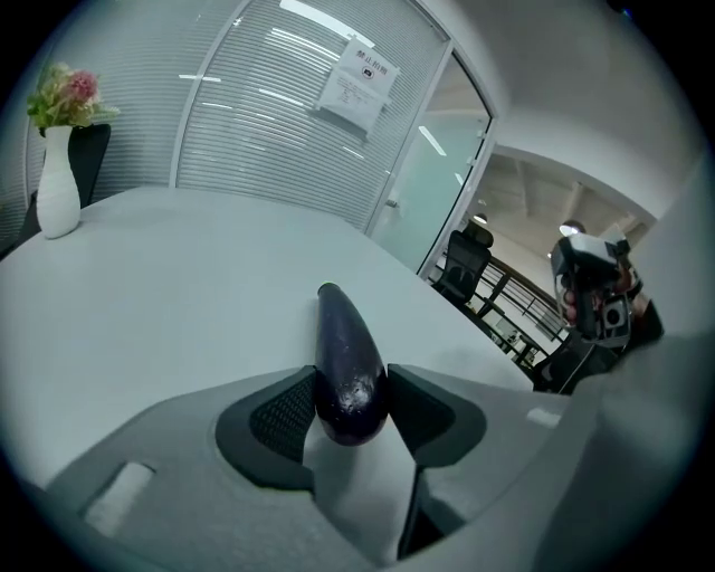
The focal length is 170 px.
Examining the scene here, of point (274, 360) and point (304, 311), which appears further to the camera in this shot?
point (304, 311)

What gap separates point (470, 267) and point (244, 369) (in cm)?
172.0

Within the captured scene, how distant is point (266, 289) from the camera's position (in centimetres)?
21.8

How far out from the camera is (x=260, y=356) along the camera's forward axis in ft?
0.457

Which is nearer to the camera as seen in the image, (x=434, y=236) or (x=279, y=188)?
(x=279, y=188)

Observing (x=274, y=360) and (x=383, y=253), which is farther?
(x=383, y=253)

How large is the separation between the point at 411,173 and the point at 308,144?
1.034 m

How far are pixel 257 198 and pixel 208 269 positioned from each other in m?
0.649

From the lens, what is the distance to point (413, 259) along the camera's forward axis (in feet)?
6.049

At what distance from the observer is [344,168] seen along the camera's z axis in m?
0.811

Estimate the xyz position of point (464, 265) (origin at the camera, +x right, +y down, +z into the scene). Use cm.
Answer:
(96.2, -17.5, 136.0)

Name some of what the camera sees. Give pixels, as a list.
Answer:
- eggplant (349, 359)
- table (146, 301)

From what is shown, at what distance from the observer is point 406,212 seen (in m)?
1.842

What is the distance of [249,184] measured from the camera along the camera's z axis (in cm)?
63.8

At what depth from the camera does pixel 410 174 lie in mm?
1322

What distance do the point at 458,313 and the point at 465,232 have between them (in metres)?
1.267

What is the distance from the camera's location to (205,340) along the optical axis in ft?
0.414

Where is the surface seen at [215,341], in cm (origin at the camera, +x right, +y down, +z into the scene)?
(-13.7, 5.5, 13.0)
